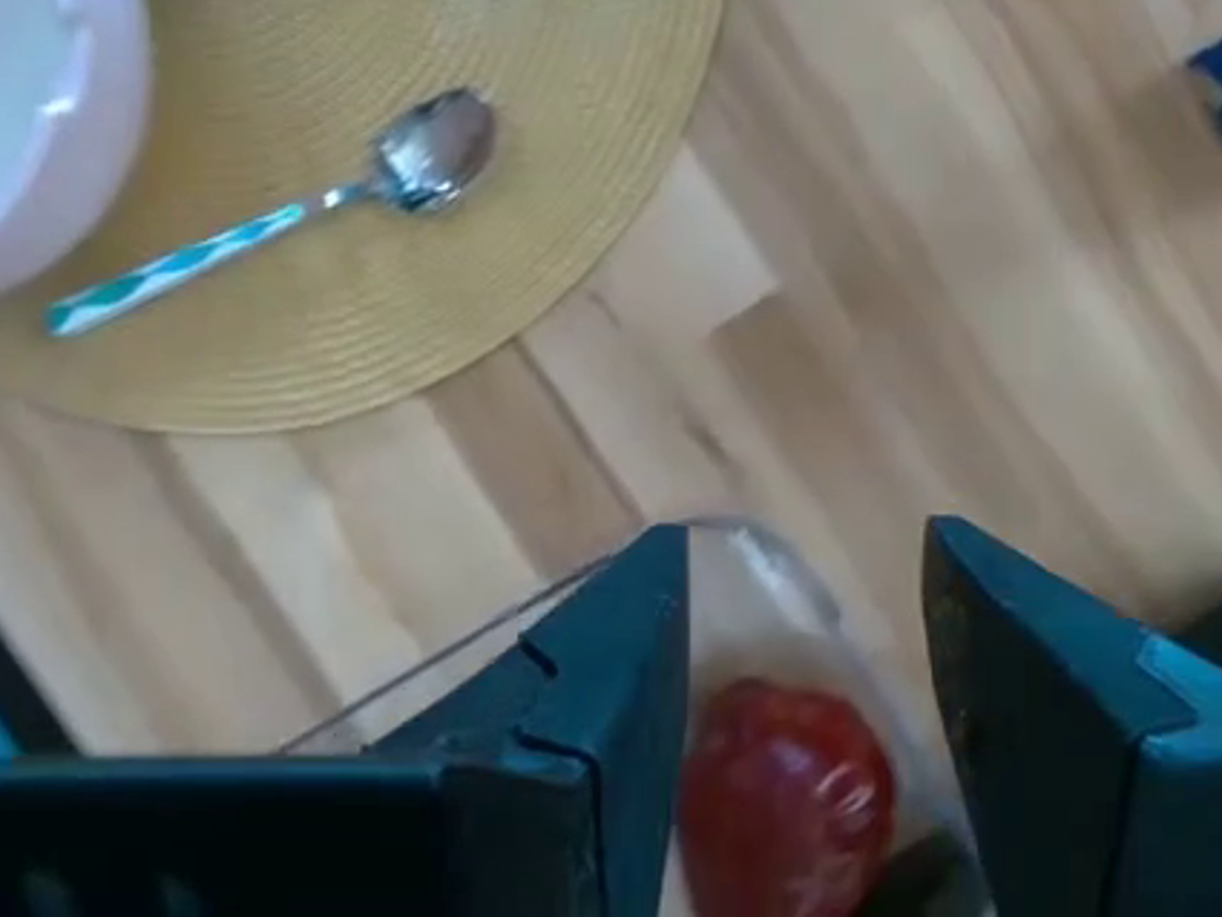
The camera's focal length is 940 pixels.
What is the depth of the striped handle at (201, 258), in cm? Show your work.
Actual size ≈ 11.5 cm
Edge pixels: (50, 326), (339, 198)
Apparent size = sqrt((339 - 50)^2 + (326 - 198)^2) = 316 px
Distance = focal length * actual size / apparent size = 940 * 11.5 / 316 = 34.2 cm
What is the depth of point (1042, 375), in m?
0.339
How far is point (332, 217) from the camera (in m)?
0.334
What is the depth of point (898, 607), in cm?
34.3
